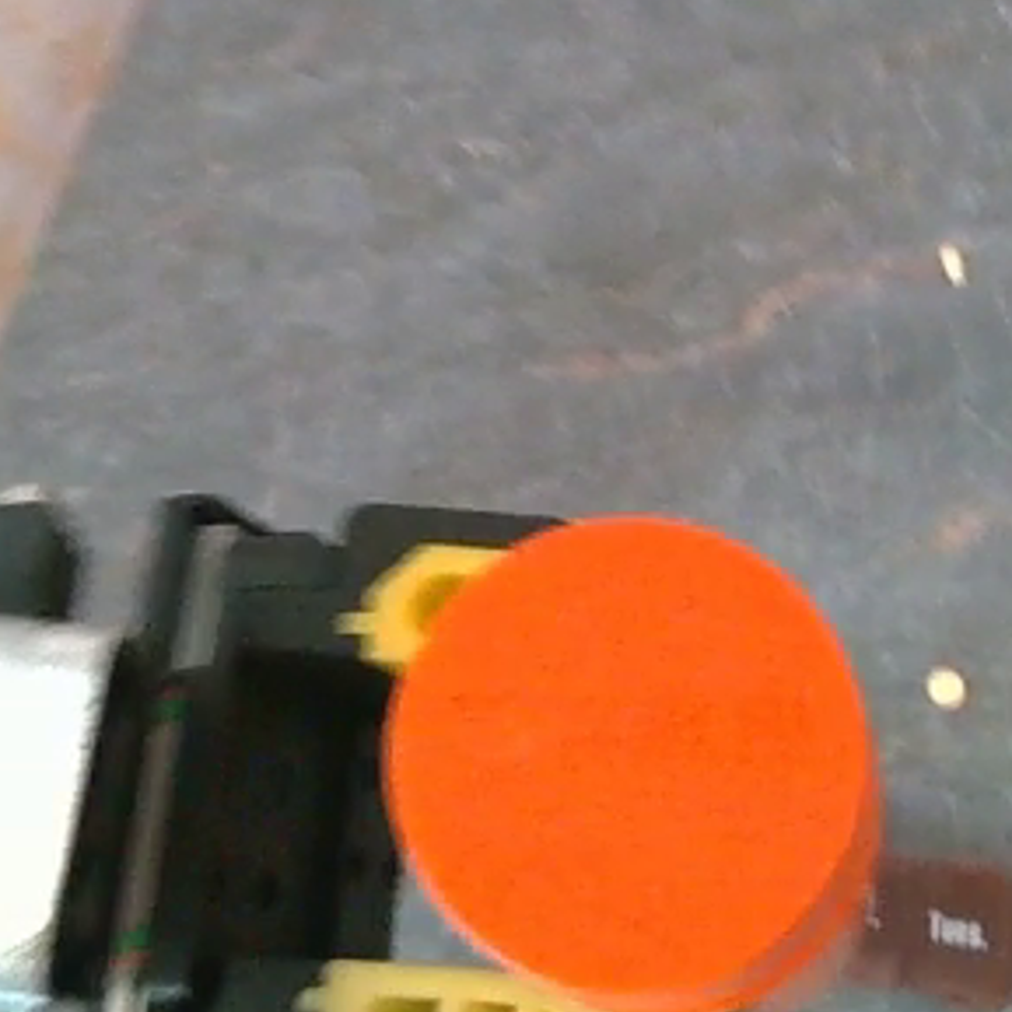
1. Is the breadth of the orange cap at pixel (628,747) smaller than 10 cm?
yes
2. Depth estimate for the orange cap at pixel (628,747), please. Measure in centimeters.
approximately 13.8 cm
